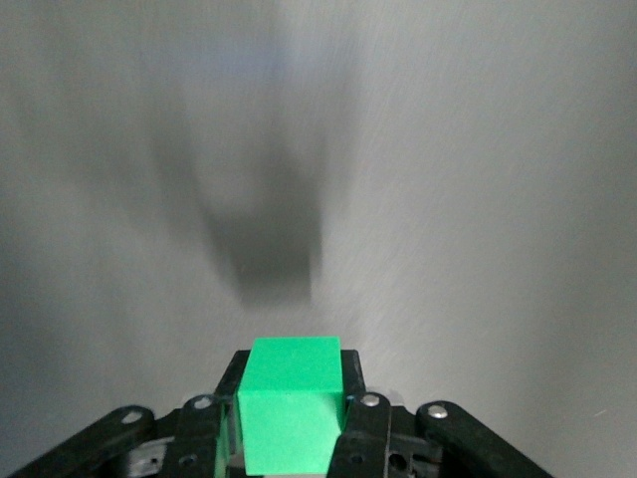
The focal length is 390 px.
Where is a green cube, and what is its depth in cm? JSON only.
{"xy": [291, 402], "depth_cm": 12.2}
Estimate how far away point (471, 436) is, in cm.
9.8
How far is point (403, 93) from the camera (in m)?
0.17
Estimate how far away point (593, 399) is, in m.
0.24
